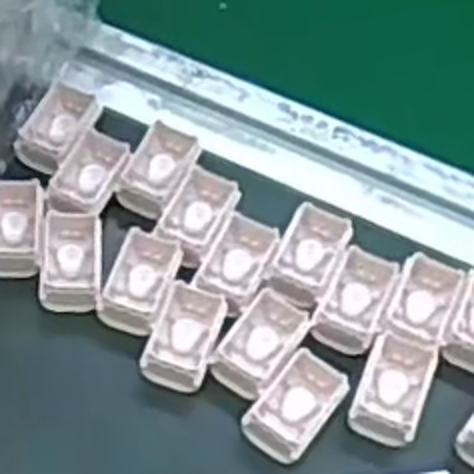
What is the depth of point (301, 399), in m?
0.373
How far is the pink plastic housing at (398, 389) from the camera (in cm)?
38.0
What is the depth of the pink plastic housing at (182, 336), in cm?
38.8
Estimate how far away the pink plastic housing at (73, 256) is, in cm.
40.4
